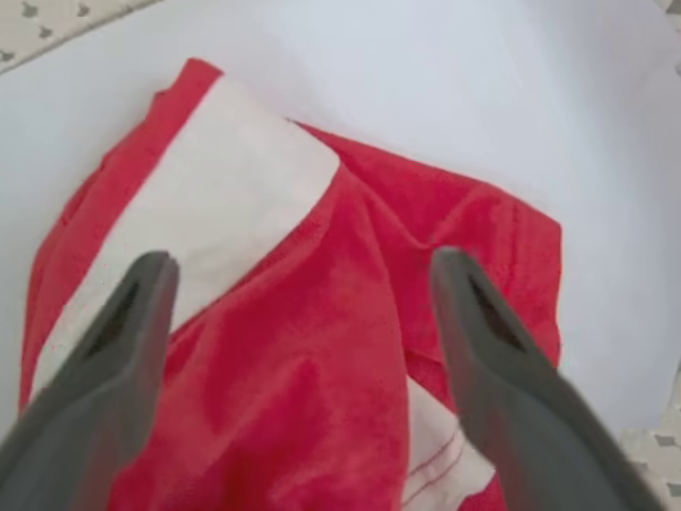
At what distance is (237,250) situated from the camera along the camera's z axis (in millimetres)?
155

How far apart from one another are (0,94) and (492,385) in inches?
6.19

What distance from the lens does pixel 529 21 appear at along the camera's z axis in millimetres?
216

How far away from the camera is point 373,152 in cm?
18.6

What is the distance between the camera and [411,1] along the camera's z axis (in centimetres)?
20.8

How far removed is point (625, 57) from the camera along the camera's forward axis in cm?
21.2

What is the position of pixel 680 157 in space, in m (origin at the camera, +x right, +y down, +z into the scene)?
(0.114, -0.033, 0.216)

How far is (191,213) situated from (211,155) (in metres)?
0.016

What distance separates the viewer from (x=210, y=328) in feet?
0.490

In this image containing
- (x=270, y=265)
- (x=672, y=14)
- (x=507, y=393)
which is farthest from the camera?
(x=672, y=14)

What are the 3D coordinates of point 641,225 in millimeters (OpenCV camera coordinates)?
(107, -11, 231)

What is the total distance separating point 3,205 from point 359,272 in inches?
4.18

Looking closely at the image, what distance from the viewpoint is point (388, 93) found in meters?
0.210

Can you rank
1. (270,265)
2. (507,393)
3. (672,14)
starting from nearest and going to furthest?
1. (507,393)
2. (270,265)
3. (672,14)

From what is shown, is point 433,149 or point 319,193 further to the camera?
point 433,149

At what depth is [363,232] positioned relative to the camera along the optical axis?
16.6cm

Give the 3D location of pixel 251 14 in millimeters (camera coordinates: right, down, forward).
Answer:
(-28, -77, 194)

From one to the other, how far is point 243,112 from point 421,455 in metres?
0.102

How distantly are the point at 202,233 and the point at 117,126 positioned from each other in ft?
0.179

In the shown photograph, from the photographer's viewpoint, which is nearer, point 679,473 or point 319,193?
point 319,193

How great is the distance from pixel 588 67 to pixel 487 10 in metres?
0.041

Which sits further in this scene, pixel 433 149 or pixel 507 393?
pixel 433 149

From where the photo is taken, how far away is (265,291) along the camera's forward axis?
0.154 meters
